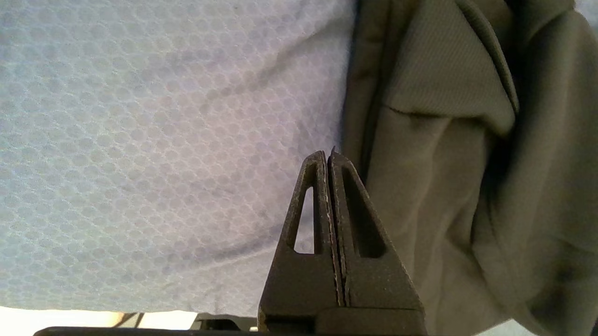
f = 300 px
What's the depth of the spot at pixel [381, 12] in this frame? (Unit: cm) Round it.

About 18cm

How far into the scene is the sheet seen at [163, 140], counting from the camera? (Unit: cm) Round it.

About 17cm

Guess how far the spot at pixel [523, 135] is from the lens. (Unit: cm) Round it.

About 19cm

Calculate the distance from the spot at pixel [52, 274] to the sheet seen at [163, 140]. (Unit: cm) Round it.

About 10cm

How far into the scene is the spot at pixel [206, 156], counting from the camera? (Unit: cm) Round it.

About 18cm

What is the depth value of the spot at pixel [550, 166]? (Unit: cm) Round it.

About 20cm

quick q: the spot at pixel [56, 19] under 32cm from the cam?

Yes

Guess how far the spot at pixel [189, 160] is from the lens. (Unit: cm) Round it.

About 18cm

